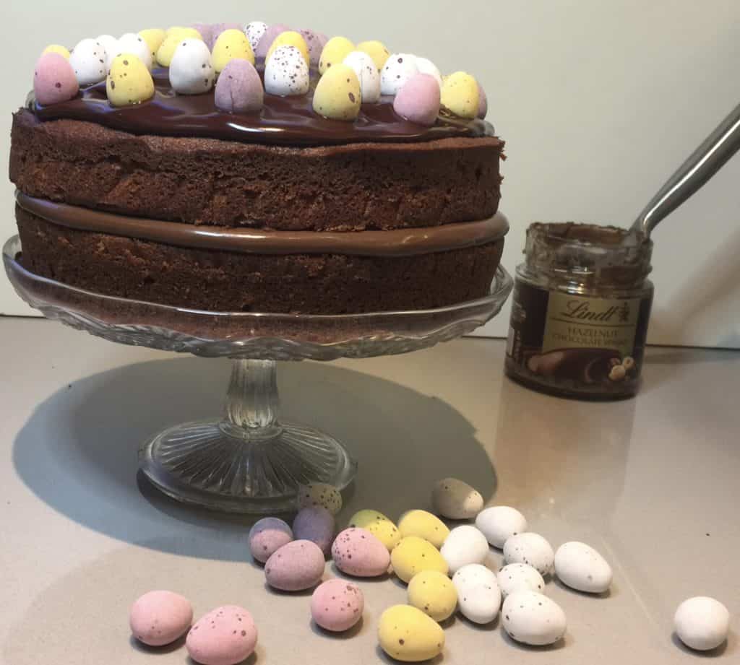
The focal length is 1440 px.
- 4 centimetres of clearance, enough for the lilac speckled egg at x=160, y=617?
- yes
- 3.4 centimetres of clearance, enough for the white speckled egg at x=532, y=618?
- yes
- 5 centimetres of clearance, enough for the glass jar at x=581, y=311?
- no
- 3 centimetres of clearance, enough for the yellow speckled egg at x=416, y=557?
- yes
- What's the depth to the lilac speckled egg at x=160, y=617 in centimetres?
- approx. 49.5 centimetres
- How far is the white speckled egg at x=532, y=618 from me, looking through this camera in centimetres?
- approx. 51.1 centimetres
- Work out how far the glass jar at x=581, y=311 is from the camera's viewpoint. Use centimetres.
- approx. 74.4 centimetres
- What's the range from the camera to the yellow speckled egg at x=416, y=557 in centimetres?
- approx. 54.3 centimetres
